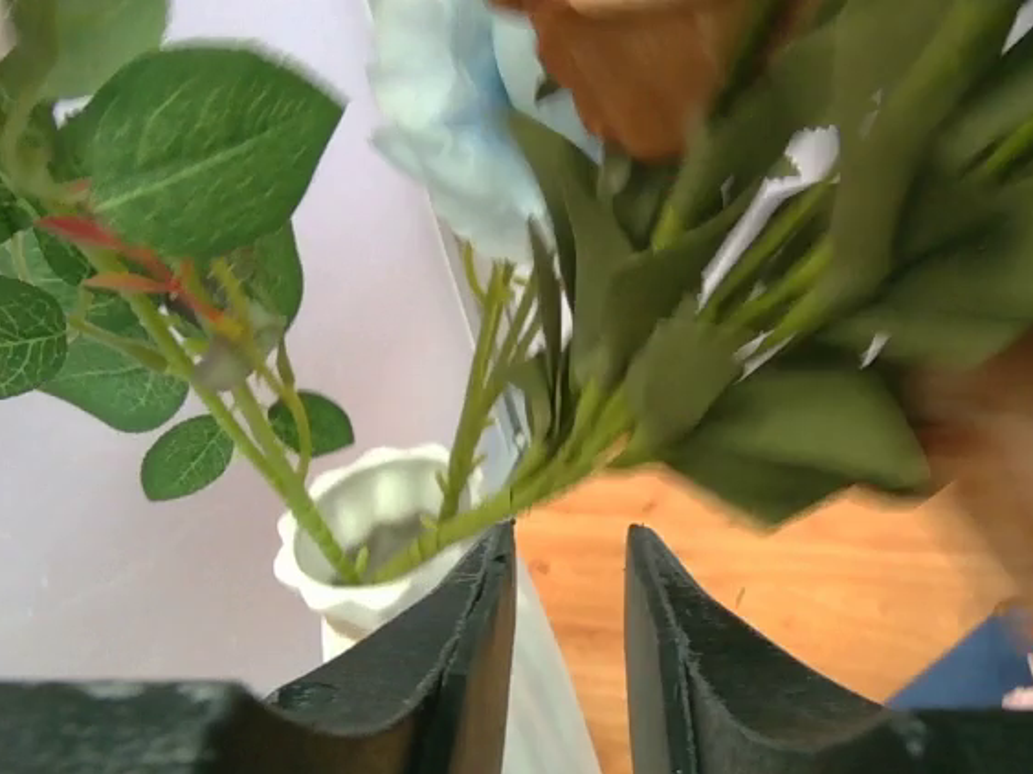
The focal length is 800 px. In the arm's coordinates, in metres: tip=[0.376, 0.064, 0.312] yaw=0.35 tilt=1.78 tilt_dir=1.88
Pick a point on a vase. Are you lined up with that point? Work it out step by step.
Vase: at (375, 496)
Going straight down, the gripper lands: below the image
Error right in the image ≈ -0.081 m
Error up in the image ≈ 0.098 m
Image right, in the arm's axes = (cos(yaw), sin(yaw)) = (cos(0.35), sin(0.35)) = (0.939, 0.343)
Image up, in the arm's axes = (-sin(yaw), cos(yaw)) = (-0.343, 0.939)
Move = error right × image right + error up × image up = -0.081 × (0.939, 0.343) + 0.098 × (-0.343, 0.939) = (-0.110, 0.064) m
New position = tip + move = (0.376, 0.064) + (-0.110, 0.064) = (0.266, 0.128) m
Distance to move = √((-0.110)² + 0.064²) = 0.127 m
Lined up (within 0.02 m)? 0.127 ≥ 0.02, so no
